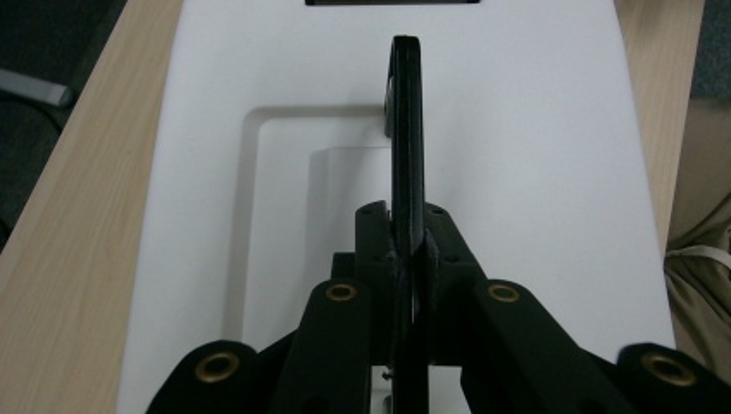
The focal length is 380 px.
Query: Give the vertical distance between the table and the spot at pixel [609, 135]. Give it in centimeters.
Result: Its height is 17 cm.
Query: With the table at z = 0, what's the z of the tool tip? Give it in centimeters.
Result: I'd estimate 23 cm.
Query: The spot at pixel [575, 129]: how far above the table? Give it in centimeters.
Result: It's 17 cm up.
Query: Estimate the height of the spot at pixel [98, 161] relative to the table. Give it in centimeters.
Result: It's 0 cm up.
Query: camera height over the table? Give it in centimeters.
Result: It's 34 cm up.
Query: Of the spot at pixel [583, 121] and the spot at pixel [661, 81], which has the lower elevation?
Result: The spot at pixel [661, 81] is lower.
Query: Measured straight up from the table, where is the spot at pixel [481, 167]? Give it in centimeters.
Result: Its height is 18 cm.
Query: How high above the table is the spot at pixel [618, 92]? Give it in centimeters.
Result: It's 17 cm up.
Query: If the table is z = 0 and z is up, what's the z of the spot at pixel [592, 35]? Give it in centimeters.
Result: Its height is 17 cm.
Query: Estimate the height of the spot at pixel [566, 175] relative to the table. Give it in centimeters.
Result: Its height is 18 cm.
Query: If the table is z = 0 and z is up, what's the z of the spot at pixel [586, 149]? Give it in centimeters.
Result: It's 17 cm up.
